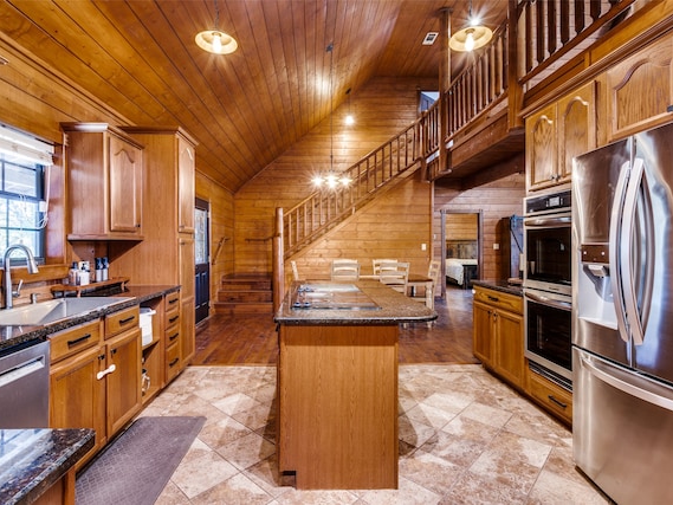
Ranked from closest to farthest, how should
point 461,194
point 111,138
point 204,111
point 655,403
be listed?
point 655,403 < point 111,138 < point 204,111 < point 461,194

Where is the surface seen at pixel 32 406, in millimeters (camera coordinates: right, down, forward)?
(-1360, 687, 1466)

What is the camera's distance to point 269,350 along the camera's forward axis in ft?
13.2

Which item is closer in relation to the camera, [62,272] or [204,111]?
[62,272]

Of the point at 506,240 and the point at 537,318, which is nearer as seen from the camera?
the point at 537,318

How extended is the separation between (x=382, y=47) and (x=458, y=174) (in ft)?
9.04

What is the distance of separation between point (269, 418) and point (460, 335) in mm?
3223

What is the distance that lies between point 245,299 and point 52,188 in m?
4.07

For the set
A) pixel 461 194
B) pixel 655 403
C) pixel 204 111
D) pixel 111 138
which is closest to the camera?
pixel 655 403

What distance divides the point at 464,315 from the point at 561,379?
12.5ft

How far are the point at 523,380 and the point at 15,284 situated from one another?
12.2ft

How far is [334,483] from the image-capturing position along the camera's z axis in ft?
5.96

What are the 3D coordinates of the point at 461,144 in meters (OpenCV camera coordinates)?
(1.77, -1.53, 4.96)

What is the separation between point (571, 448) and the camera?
88.0 inches

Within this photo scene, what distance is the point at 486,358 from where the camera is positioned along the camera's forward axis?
3415 mm

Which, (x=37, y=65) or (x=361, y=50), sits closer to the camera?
(x=37, y=65)

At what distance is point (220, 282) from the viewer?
6524mm

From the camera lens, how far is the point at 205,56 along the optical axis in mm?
3045

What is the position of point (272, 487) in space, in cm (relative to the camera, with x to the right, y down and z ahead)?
(-35, 126, 182)

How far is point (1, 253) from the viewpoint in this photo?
2062mm

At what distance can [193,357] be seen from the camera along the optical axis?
3.61 metres

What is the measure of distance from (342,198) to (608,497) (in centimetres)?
599

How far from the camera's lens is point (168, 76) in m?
2.97
